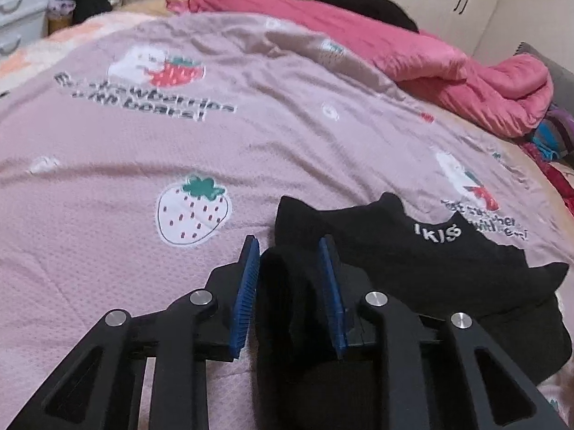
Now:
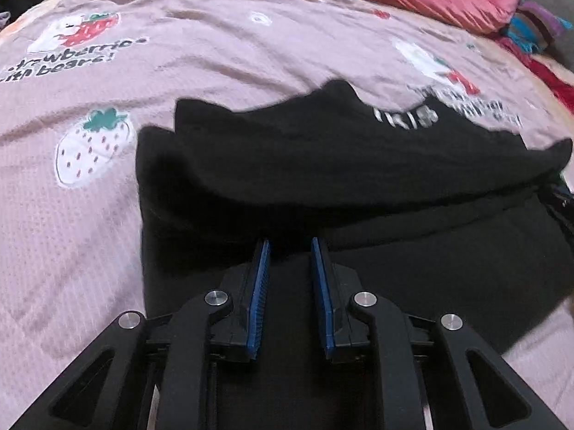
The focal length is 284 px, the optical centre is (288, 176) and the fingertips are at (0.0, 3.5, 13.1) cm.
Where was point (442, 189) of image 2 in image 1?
[455, 298]
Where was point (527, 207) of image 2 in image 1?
[520, 319]
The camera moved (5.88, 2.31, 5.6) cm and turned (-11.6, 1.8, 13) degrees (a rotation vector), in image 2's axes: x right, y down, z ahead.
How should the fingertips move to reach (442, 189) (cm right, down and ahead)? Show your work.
In image 1: (455, 298)
Lens distortion: too large to triangulate
Estimated depth: about 17.3 cm
Right of the camera: about 10.5 cm
Down from the camera: about 0.9 cm
Offset = (right, down, depth) - fingertips = (10.5, 0.9, 17.3) - (0.0, 3.5, 13.1) = (10.5, -2.6, 4.2) cm
Between the fingers? no
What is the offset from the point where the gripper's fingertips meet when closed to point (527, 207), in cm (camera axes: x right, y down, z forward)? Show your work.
In image 1: (520, 319)
Lens distortion: too large to triangulate
Estimated depth: about 18.6 cm
Right of the camera: about 21.4 cm
Down from the camera: about 2.8 cm
Offset = (right, down, depth) - fingertips = (21.4, 2.8, 18.6) - (0.0, 3.5, 13.1) = (21.4, -0.7, 5.5) cm
Between the fingers? no
